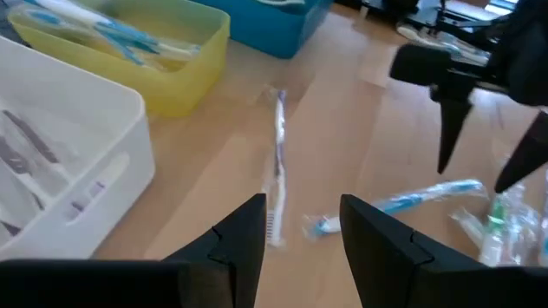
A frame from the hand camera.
Tell which is farther away: point column 515, row 55 or the white bin at column 67, row 163.
A. point column 515, row 55
B. the white bin at column 67, row 163
Answer: B
How far into the scene is point column 264, row 99, counting from the camera?
A. 68.3 cm
B. 34.0 cm
Answer: B
Depth estimate for the pink-white toothbrush at column 278, row 163, please.
A. 9.2 cm
B. 28.2 cm
C. 16.2 cm
D. 5.3 cm
Answer: B
Checking: how far is point column 28, row 186 from my camera right now?
A. 10.7 cm
B. 21.3 cm
Answer: B
